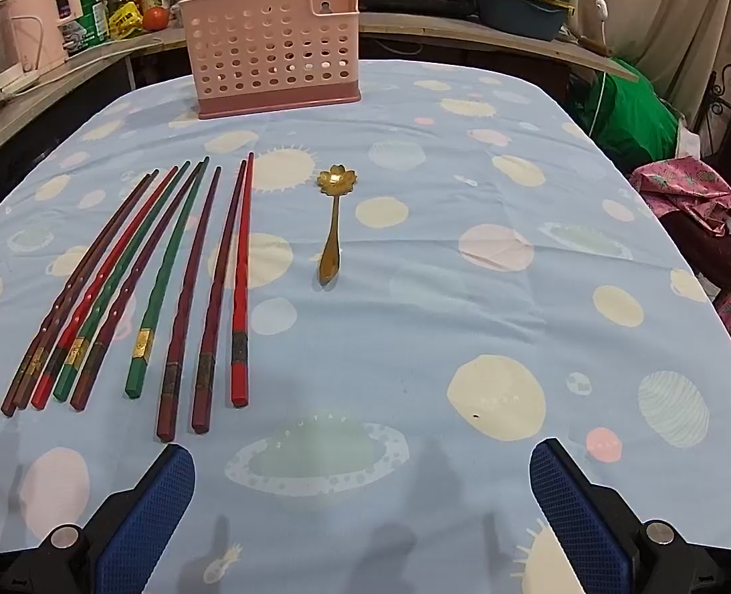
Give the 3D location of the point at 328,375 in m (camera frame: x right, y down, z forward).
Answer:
(-0.017, 0.036, 0.190)

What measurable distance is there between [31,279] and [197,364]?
7.25 inches

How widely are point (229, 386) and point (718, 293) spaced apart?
119.2 centimetres

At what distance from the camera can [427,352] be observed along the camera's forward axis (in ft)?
0.651

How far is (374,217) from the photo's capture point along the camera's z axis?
0.898 ft

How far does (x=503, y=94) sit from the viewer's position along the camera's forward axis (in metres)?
0.484

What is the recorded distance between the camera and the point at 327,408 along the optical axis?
7.00 inches

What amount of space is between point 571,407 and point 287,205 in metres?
0.222

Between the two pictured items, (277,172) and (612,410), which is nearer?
(612,410)

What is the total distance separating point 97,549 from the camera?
0.185 feet

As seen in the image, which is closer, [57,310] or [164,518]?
[164,518]

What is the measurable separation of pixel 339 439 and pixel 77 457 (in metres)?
0.130

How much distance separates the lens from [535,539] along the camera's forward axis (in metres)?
0.134

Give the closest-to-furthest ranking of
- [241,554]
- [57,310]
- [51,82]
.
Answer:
[241,554]
[57,310]
[51,82]

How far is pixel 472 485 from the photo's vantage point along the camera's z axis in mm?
152

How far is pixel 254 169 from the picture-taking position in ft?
1.059

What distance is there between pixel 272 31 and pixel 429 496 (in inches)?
16.84

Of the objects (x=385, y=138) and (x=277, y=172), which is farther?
(x=385, y=138)

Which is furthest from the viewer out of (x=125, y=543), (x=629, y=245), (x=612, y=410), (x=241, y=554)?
(x=629, y=245)

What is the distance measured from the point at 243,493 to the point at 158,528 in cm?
7.5

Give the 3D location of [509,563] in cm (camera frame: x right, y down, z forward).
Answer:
(5.6, 10.1, 12.8)

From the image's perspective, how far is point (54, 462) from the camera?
0.150 m

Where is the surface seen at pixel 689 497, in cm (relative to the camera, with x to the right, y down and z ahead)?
(15.9, 9.3, 13.7)
